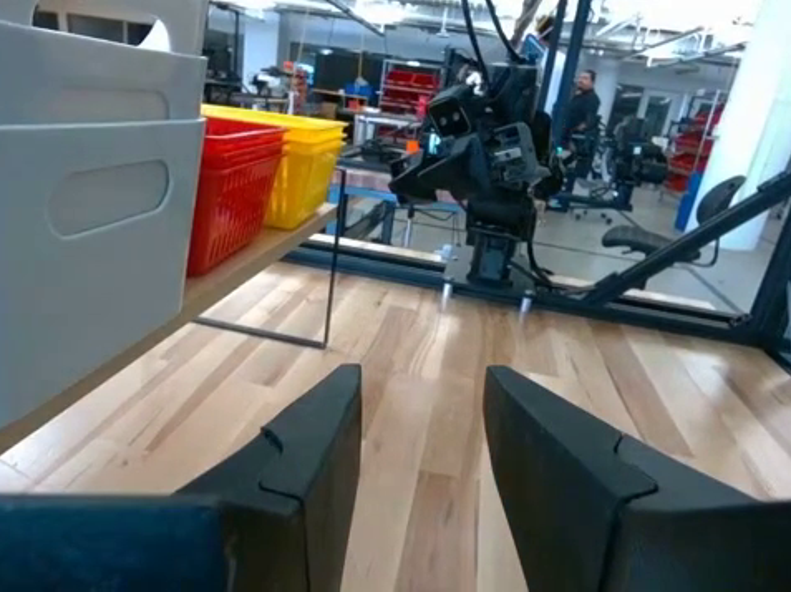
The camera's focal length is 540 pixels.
Prompt: For the hand to aim right at the yellow basket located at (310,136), up or down according to its camera?
Response: up

Prompt: Would lining up on the yellow basket mean heading right?
Response: No

Prompt: Find the depth of the yellow basket. (in inches)
Response: 14.7

